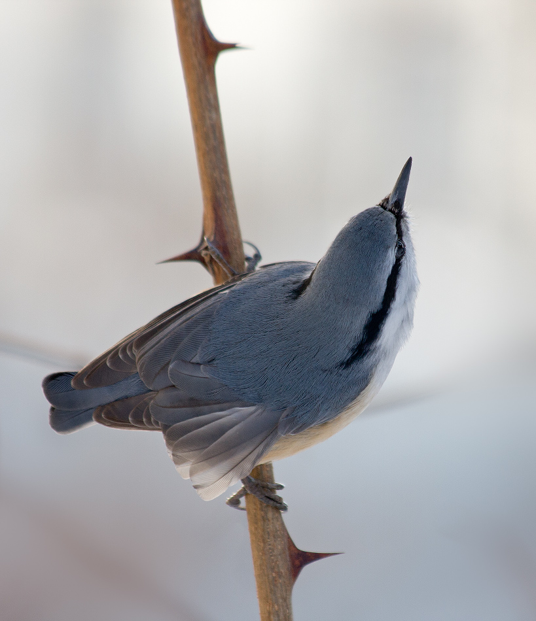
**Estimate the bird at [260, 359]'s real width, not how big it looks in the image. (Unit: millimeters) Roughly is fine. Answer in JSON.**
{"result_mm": 52}

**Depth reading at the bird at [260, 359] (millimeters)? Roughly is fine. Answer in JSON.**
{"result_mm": 261}

